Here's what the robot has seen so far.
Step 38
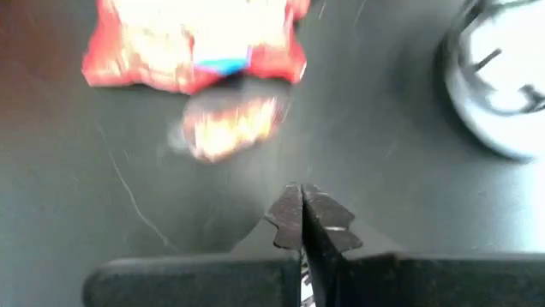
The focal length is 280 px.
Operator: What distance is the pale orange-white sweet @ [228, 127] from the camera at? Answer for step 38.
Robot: 16.1 cm.
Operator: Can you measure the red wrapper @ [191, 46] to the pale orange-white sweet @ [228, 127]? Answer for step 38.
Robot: 5.4 cm.
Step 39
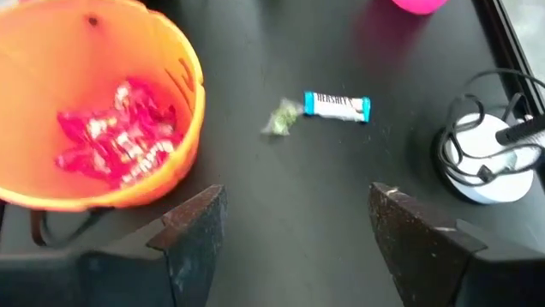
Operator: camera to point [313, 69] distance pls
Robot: 39.9 cm.
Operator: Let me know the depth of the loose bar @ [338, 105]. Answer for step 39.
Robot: 38.0 cm.
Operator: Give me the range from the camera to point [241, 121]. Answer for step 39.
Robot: 35.6 cm.
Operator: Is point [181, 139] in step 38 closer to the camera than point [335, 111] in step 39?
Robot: Yes.
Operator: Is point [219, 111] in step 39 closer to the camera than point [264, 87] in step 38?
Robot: No.
